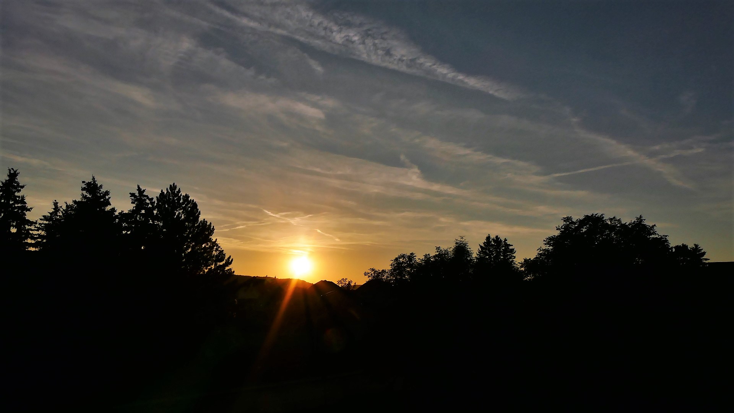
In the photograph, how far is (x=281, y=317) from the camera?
148 ft

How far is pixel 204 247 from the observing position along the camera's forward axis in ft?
121

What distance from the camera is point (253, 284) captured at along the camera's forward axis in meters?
67.3

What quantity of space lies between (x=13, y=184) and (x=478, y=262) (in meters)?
62.2

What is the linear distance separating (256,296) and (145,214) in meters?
37.6

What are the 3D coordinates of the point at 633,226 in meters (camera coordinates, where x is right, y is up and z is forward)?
(46.80, -3.59, 62.19)

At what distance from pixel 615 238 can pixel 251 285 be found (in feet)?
220

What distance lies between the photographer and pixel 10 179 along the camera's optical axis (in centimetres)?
4741

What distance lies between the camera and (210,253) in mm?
36969

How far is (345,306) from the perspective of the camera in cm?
4541

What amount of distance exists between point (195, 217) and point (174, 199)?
8.79ft

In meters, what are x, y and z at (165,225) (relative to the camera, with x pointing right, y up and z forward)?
(-19.51, -1.83, 34.28)

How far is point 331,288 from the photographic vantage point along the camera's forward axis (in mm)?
69062

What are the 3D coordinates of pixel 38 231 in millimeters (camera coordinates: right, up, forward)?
(-45346, -3399, 48844)

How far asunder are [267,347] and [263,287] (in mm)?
43085

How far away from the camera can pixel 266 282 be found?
236ft

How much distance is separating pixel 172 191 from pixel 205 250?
677 cm

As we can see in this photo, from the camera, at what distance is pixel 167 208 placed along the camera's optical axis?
3497 centimetres
